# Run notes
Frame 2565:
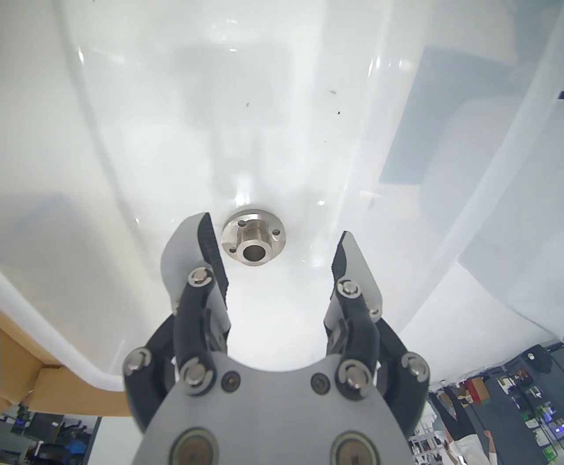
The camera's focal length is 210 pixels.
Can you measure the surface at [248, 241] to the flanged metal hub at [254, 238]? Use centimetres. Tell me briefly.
approx 0.5 cm

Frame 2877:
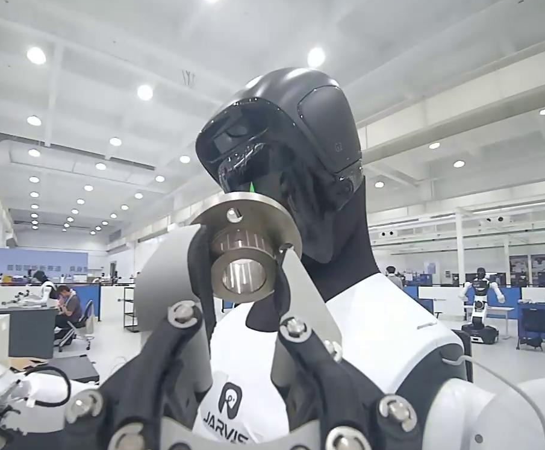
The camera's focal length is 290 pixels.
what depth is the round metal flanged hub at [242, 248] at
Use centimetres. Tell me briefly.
12.3 cm from the camera.

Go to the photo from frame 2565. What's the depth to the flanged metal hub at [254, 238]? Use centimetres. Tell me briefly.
It's 16.3 cm away.

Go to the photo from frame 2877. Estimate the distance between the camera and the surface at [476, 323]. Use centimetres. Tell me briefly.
Looks like 699.3 cm.

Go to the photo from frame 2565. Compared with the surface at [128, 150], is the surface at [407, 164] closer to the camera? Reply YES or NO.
NO

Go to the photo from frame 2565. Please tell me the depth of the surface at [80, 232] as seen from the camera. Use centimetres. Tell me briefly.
Around 16.9 cm.

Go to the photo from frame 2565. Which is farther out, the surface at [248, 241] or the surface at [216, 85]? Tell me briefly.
The surface at [248, 241] is more distant.

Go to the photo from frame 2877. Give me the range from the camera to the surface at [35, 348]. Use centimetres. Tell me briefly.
I'd estimate 289.8 cm.

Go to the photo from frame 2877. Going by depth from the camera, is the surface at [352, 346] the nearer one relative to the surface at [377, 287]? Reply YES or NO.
YES

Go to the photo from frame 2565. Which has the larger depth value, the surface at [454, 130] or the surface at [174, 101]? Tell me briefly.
The surface at [454, 130] lies farther out.

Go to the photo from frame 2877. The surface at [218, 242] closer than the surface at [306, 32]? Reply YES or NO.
YES

